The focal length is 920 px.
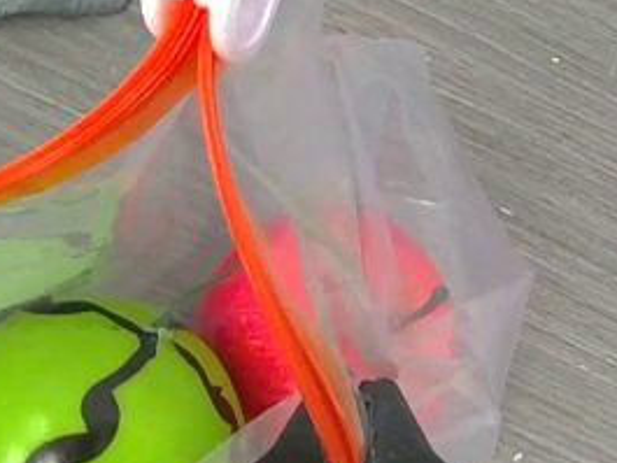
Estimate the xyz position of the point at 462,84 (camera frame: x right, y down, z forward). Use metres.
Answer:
(0.059, -0.056, 0.350)

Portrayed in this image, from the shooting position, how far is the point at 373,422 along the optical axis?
0.118m

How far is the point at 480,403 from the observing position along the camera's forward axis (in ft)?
1.053

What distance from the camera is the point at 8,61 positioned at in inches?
13.71

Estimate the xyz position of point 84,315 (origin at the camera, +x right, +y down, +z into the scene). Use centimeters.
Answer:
(-5.6, 2.2, 23.5)

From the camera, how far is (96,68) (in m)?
0.348

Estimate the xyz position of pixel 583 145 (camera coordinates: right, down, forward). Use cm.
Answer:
(10.5, -3.3, 34.6)

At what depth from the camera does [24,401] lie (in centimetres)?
20.9

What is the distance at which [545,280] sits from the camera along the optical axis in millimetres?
336

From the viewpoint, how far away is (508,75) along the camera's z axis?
0.351m

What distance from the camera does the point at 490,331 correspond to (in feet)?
1.069

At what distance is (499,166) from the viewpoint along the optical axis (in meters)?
0.344
